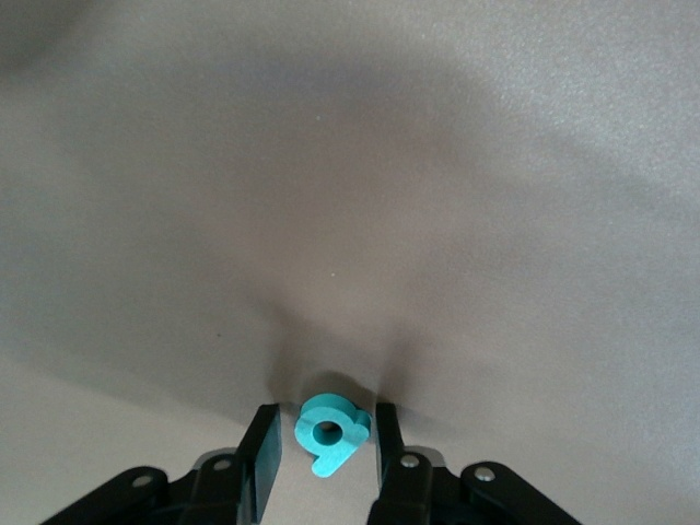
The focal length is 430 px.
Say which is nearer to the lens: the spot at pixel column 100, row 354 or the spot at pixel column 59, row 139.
The spot at pixel column 59, row 139
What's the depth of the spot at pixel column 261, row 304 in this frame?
14.1 centimeters
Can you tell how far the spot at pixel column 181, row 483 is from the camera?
11.7 centimeters
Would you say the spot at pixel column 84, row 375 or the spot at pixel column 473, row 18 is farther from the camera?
The spot at pixel column 84, row 375
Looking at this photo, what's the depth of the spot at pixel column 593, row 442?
14.9 centimeters
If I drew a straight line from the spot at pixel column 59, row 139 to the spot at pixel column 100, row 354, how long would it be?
7.8 centimeters
